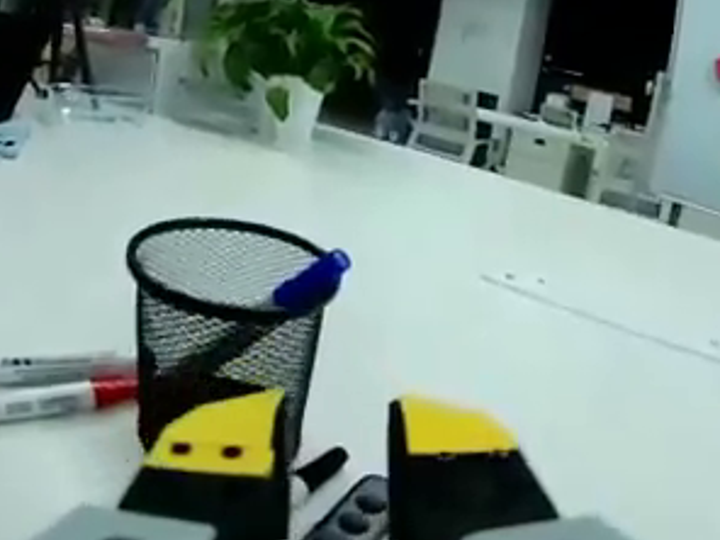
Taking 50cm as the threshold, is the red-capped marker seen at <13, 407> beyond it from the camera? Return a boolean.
False
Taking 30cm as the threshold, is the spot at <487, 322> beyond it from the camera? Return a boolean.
True
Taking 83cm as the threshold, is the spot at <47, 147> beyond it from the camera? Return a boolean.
False
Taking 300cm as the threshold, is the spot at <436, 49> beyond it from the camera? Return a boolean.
True
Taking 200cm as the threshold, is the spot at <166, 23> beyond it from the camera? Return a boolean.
False
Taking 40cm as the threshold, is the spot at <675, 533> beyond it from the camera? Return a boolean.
False
